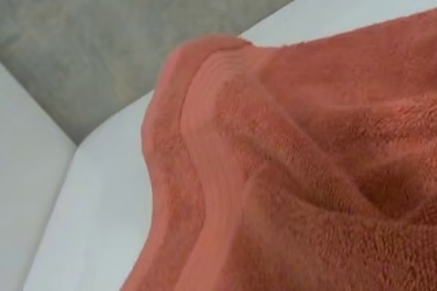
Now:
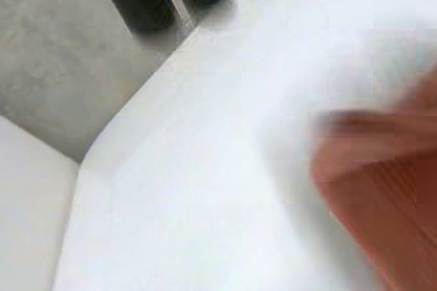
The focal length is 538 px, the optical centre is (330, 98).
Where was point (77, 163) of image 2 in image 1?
[75, 145]
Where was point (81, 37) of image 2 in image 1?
[109, 40]
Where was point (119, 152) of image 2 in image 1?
[118, 144]
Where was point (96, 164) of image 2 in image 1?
[94, 149]
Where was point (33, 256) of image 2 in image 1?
[29, 212]
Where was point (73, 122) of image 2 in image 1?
[81, 108]
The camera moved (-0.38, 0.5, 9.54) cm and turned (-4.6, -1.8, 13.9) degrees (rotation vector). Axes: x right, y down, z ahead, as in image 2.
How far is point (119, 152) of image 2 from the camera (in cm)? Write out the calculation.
Same point in image 1: (118, 144)
Lens distortion: small
With the camera's turn undone = (118, 144) rotated by (4.6, 1.8, -13.9) degrees = (150, 147)
Parallax in x = 150 - 119 = 31 px
Pixels from centre = 150 - 330 = -180 px
Depth = (focal length * move right - pixels from centre * move ahead) / parallax = (538 * (-0.38) - (-180) * 9.54) / 31 = (-204.44 - (-1717.2)) / 31 = 1512.76 / 31 = 48.8 cm
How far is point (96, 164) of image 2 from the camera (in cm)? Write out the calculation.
Same point in image 1: (94, 149)
Lens distortion: small
With the camera's turn undone = (94, 149) rotated by (4.6, 1.8, -13.9) degrees = (129, 158)
Parallax in x = 129 - 96 = 33 px
Pixels from centre = 129 - 330 = -201 px
Depth = (focal length * move right - pixels from centre * move ahead) / parallax = (538 * (-0.38) - (-201) * 9.54) / 33 = (-204.44 - (-1917.54)) / 33 = 1713.1 / 33 = 51.9 cm
